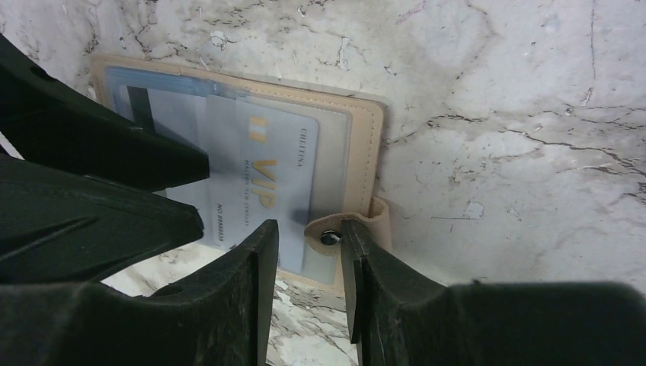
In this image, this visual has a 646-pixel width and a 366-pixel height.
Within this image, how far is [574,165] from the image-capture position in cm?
11.1

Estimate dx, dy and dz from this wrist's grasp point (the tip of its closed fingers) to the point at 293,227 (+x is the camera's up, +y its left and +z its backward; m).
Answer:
(-0.003, 0.009, -0.016)

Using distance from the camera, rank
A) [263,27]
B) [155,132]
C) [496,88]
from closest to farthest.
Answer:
[496,88] → [263,27] → [155,132]

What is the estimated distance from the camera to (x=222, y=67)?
14.9cm

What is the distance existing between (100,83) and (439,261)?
7.73 inches

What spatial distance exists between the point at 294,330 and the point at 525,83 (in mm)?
183

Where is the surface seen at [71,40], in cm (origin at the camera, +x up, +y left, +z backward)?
(8.0, 14.0, -18.0)

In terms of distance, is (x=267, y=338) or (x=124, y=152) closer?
(x=267, y=338)

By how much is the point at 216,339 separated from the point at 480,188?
0.348 ft

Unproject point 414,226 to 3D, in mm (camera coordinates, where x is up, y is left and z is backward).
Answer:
(-18, -39, -145)

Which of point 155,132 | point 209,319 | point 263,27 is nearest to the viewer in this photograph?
point 209,319

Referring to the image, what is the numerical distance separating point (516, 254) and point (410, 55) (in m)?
0.089

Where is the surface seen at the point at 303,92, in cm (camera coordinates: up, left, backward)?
(3.8, 0.9, -13.7)

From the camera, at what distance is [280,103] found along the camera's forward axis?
14.2cm

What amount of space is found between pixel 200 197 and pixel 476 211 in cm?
13.7

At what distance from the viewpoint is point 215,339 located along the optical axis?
0.205 ft

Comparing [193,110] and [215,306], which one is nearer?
[215,306]

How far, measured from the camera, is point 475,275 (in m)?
0.143

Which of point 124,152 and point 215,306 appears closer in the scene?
point 215,306

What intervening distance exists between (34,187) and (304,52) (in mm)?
103

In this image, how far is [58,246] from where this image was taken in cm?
11.3

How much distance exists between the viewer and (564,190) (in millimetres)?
115

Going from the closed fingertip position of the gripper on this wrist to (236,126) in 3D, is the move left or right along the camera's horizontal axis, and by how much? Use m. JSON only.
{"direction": "left", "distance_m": 0.034}

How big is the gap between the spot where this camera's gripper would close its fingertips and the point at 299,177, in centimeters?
2.3

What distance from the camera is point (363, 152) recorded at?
0.137 m

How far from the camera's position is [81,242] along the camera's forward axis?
11.6cm

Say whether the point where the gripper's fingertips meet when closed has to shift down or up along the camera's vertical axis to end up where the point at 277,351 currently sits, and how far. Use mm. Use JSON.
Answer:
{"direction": "down", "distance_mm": 97}
